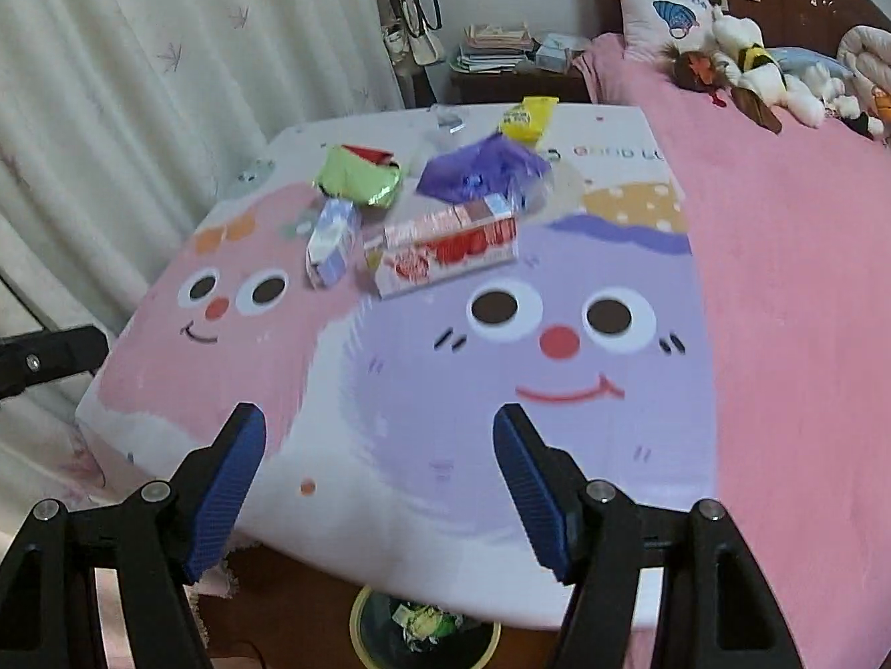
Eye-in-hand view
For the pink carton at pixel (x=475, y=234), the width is 62 millimetres.
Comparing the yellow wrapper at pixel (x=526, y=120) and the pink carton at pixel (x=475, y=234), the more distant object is the yellow wrapper.
